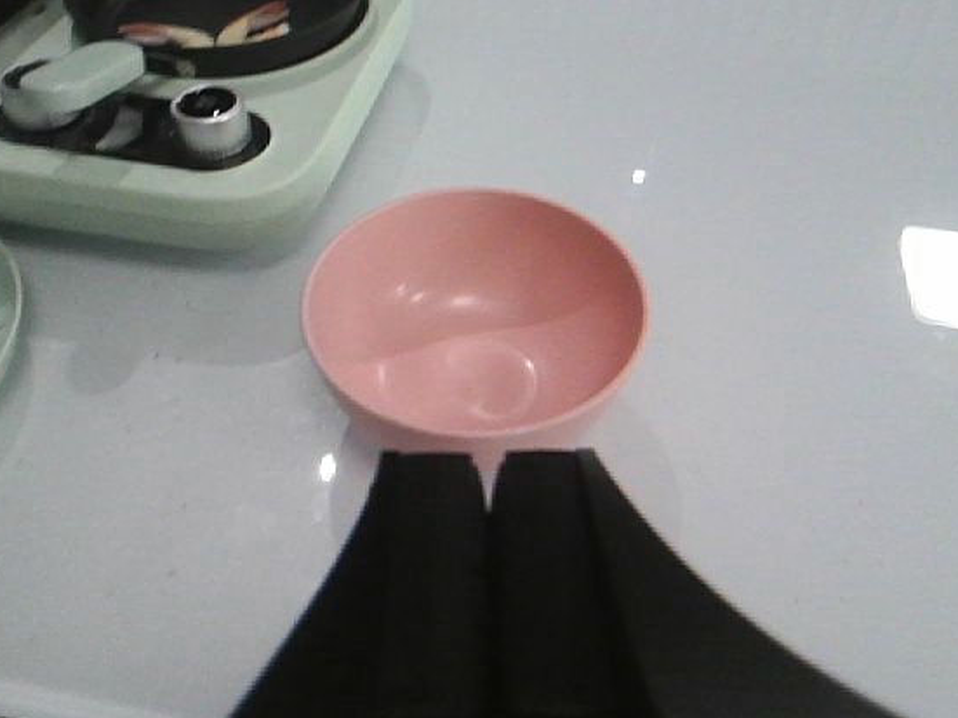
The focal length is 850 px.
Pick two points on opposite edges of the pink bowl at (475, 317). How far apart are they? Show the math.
Physical span ≈ 12.7 cm
Opposite edges: (303, 325), (644, 325)
Span in the image = 644 − 303 = 341 px
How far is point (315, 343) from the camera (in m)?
0.306
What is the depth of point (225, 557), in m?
0.313
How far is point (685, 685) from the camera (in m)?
0.067
